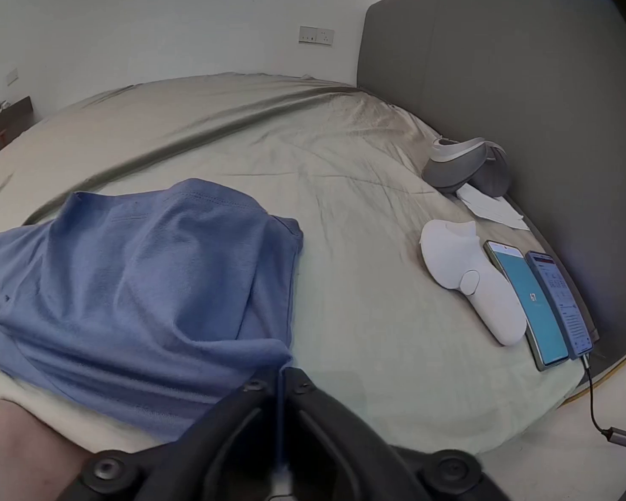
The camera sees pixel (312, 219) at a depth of 0.220 metres.
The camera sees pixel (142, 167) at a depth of 0.256 metres.
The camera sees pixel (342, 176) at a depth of 0.279 metres.
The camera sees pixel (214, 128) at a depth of 0.349 metres.
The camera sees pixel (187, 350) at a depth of 0.100 metres.
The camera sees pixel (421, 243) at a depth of 0.203 metres.
